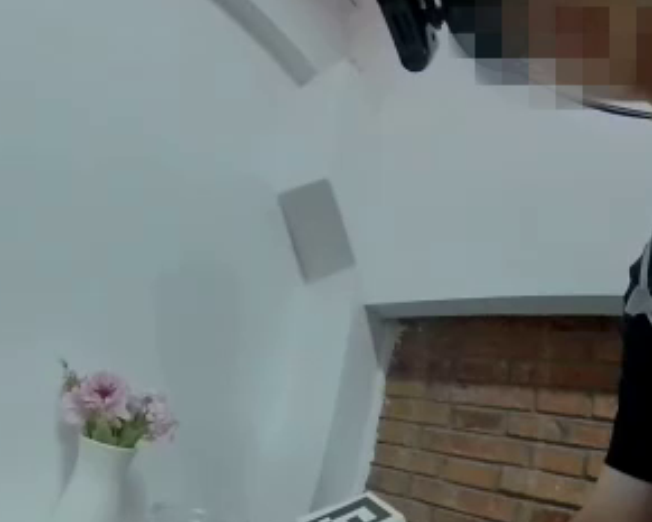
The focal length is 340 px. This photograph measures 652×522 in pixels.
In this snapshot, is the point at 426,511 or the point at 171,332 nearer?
the point at 171,332

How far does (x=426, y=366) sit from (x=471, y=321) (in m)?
0.15

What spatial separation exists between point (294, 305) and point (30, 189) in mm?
626

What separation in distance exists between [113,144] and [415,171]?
29.47 inches

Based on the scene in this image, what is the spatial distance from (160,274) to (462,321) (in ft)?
2.32

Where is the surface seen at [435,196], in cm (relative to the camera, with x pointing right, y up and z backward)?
(27.2, 16.4, -92.8)

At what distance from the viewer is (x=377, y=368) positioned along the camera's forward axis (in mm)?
872

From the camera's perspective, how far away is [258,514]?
602 millimetres

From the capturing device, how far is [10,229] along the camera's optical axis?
1.130ft

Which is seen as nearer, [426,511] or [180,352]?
[180,352]

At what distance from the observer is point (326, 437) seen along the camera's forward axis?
660 millimetres

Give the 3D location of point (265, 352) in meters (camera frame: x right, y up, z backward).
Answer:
(-0.126, -0.199, -0.736)

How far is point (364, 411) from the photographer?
796 mm

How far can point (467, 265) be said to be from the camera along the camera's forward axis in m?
0.80

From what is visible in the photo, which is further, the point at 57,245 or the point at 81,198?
the point at 81,198

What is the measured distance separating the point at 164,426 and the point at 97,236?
0.32 m

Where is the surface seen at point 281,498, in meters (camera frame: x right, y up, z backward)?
(-0.060, -0.495, -0.610)

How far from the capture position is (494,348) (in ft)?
2.64

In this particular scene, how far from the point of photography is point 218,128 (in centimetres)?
75.0

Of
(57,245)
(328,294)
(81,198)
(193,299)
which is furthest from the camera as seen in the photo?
(328,294)

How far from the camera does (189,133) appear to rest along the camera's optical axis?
0.67 meters

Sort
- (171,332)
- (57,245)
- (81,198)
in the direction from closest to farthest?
1. (57,245)
2. (81,198)
3. (171,332)

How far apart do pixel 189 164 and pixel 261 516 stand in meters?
0.77
